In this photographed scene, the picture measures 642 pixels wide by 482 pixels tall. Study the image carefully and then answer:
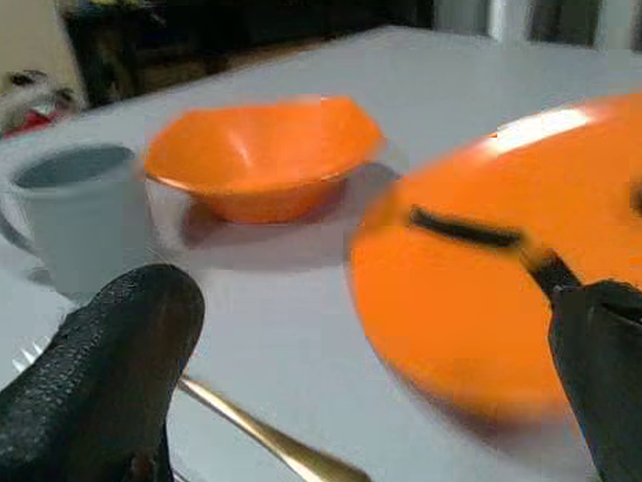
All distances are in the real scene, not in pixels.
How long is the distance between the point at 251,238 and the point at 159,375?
0.338m

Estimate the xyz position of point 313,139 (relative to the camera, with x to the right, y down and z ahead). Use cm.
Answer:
(-0.6, -8.9, 50.2)

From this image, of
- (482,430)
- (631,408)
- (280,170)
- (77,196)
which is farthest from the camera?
(280,170)

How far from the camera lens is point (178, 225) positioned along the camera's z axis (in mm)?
442

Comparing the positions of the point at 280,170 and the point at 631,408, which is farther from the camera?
the point at 280,170

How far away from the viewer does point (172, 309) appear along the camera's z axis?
0.084 metres

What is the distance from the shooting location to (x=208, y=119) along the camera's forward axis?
1.701 feet

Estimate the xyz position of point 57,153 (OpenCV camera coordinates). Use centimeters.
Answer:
(-17.8, -5.9, 38.4)

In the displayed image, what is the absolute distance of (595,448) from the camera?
0.285 ft

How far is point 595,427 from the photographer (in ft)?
0.282

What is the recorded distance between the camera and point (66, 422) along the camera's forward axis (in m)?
0.061

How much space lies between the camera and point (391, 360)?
0.272 metres

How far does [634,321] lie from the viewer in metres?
0.078

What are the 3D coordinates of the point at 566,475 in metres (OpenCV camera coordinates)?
(0.100, 0.096, 0.226)

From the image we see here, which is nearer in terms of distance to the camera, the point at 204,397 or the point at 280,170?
the point at 204,397

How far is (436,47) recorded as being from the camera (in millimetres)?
923

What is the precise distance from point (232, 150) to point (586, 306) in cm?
45.7

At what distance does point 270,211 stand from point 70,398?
34.7 centimetres

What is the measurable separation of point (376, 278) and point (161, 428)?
243 mm

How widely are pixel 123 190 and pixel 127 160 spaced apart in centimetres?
4.8

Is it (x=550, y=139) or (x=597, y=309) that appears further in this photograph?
(x=550, y=139)

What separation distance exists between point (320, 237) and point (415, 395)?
16.2 centimetres

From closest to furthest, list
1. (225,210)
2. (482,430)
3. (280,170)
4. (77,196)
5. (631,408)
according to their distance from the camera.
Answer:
(631,408)
(482,430)
(77,196)
(225,210)
(280,170)
